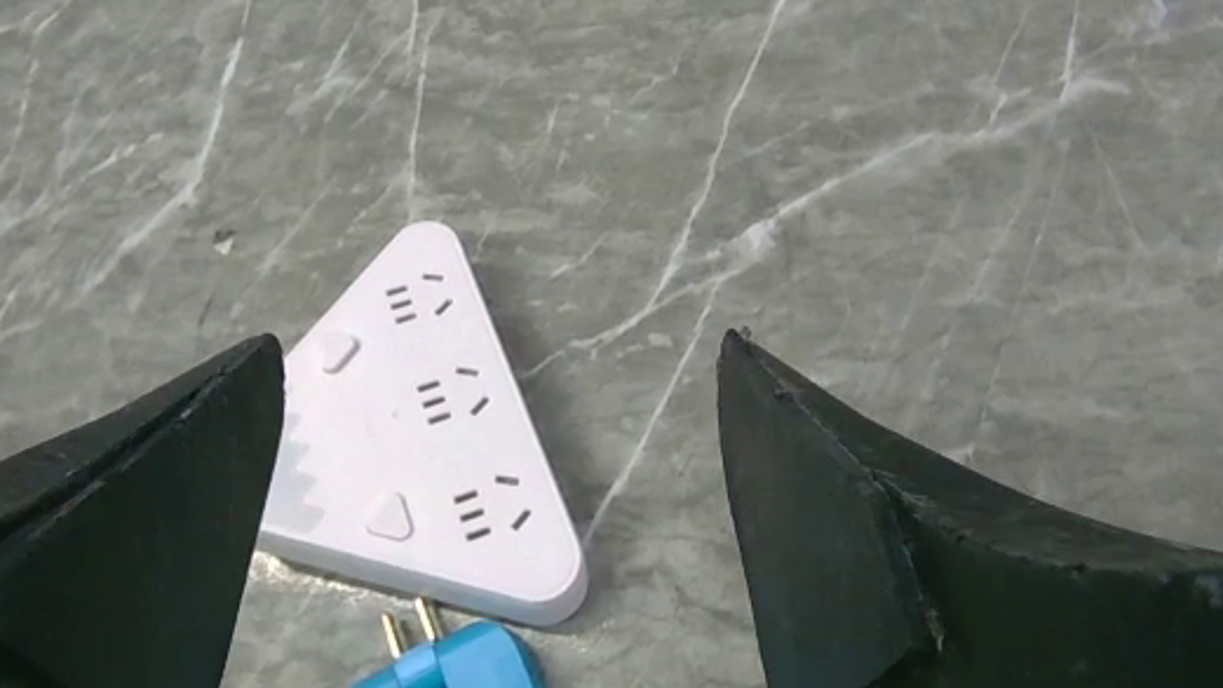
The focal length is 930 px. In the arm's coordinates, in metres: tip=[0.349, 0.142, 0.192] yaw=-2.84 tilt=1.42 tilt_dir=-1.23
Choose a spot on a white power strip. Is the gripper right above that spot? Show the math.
White power strip: at (411, 484)
Going straight down, the gripper lands at: (659, 583)
Error right in the picture: about -0.073 m
Error up in the picture: about 0.026 m
Picture right, in the arm's axes = (cos(yaw), sin(yaw)) = (cos(-2.84), sin(-2.84)) = (-0.955, -0.297)
Picture up, in the arm's axes = (-sin(yaw), cos(yaw)) = (0.297, -0.955)
Move = error right * picture right + error up * picture up = -0.073 * (-0.955, -0.297) + 0.026 * (0.297, -0.955) = (0.077, -0.003) m
New position = tip + move = (0.349, 0.142) + (0.077, -0.003) = (0.426, 0.139) m
Distance to move = sqrt(0.077^2 + (-0.003)^2) = 0.077 m
Lined up (within 0.02 m)? 0.077 >= 0.02, so no
